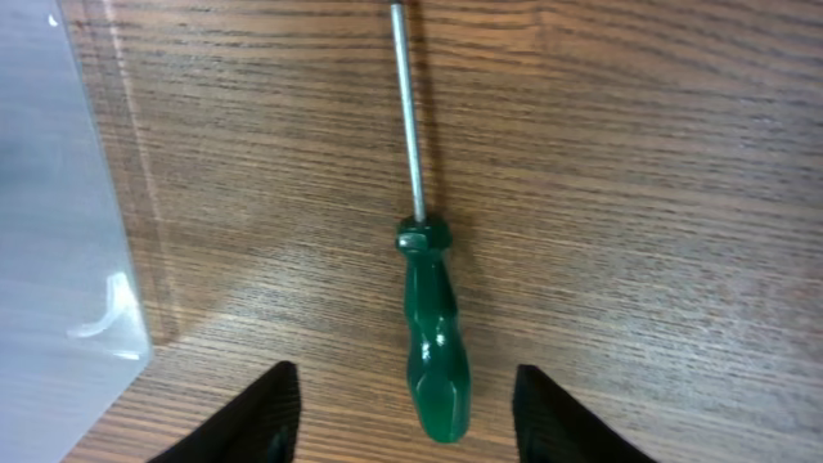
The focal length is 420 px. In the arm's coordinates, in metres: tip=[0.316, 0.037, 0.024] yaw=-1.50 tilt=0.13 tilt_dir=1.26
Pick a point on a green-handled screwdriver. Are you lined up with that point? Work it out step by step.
Green-handled screwdriver: at (439, 374)
Where the gripper would land: (417, 322)
Offset right in the image ≈ 0.007 m
Offset up in the image ≈ -0.016 m
Image right, in the arm's axes = (cos(yaw), sin(yaw)) = (cos(-1.50), sin(-1.50)) = (0.071, -0.997)
Image up, in the arm's axes = (-sin(yaw), cos(yaw)) = (0.997, 0.071)
Move = offset right × image right + offset up × image up = 0.007 × (0.071, -0.997) + (-0.016) × (0.997, 0.071) = (-0.015, -0.008) m
New position = tip + move = (0.316, 0.037) + (-0.015, -0.008) = (0.301, 0.029) m
Distance to move = √((-0.015)² + (-0.008)²) = 0.017 m
Lined up (within 0.02 m)? 0.017 < 0.02, so yes
